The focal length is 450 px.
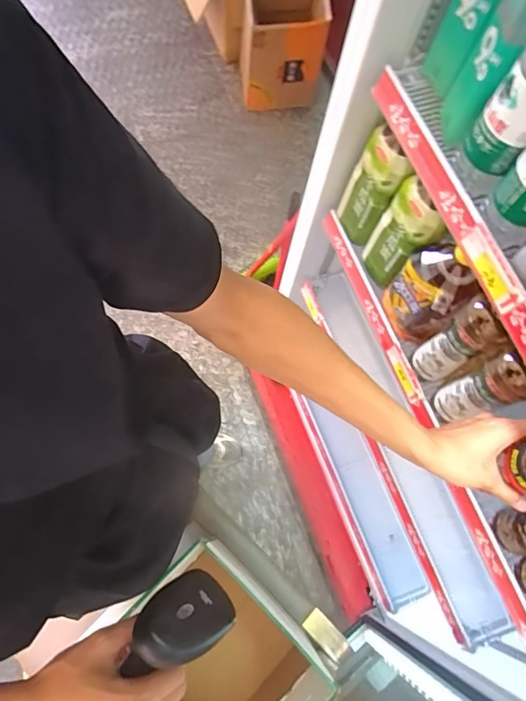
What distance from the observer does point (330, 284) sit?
1083 millimetres

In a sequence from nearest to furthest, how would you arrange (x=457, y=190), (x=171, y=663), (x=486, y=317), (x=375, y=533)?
(x=171, y=663) < (x=457, y=190) < (x=486, y=317) < (x=375, y=533)

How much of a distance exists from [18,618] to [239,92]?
2201 millimetres

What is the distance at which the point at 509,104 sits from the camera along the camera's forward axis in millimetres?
437

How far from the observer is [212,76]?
2147 millimetres

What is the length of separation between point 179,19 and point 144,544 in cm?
251.7

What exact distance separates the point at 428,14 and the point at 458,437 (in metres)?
0.47

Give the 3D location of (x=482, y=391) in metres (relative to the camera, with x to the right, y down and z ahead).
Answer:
(0.266, 0.056, 0.580)

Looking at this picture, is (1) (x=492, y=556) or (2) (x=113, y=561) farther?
(1) (x=492, y=556)

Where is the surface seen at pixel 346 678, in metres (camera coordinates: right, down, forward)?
(0.204, 0.845, 1.101)

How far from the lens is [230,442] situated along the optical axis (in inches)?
60.45

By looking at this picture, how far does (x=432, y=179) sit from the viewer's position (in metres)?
0.53

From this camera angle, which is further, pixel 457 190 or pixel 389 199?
pixel 389 199

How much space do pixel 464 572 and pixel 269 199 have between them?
1.46m

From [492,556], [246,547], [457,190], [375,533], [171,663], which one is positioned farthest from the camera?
[375,533]

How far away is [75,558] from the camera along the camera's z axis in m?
0.39

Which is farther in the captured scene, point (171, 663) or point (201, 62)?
point (201, 62)

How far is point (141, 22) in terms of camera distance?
2233 millimetres

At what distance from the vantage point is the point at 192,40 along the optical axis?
2219 mm

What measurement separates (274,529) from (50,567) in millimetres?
1211

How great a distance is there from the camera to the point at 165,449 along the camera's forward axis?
0.47 meters

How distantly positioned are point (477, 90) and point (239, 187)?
1515mm

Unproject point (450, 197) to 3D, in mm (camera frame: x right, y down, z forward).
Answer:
(195, -158, 518)
